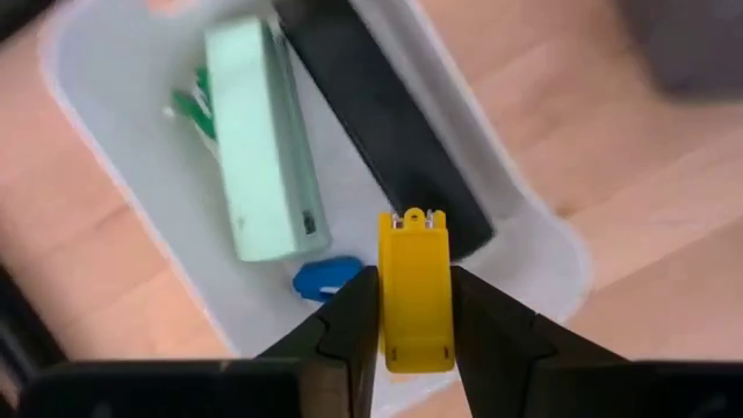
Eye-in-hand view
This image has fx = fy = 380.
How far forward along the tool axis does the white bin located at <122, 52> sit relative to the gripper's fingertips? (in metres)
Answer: 0.081m
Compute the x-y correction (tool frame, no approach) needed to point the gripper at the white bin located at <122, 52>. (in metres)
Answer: Left by 0.121m, up by 0.066m
